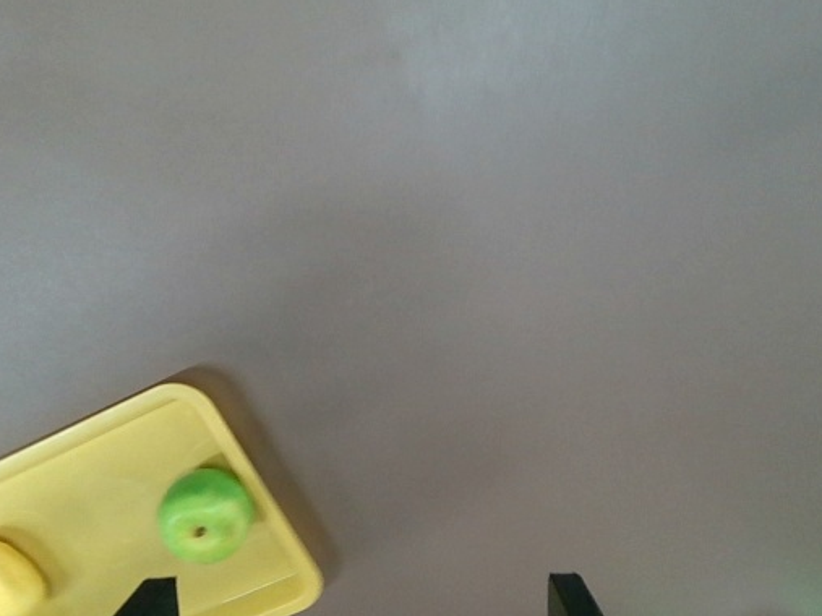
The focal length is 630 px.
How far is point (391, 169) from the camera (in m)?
0.507
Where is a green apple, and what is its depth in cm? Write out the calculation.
Location: (205, 514)
Edge pixels: (171, 550), (239, 483)
Apparent span = sqrt((239 - 171)^2 + (550 - 483)^2) = 95 px
Real span: about 8.0 cm
Depth = focal length * real span / apparent span = 630 * 8.0 / 95 = 53.1 cm
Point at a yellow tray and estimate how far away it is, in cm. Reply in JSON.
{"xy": [72, 501], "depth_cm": 60.4}
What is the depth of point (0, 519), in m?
0.611
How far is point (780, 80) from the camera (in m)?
0.486
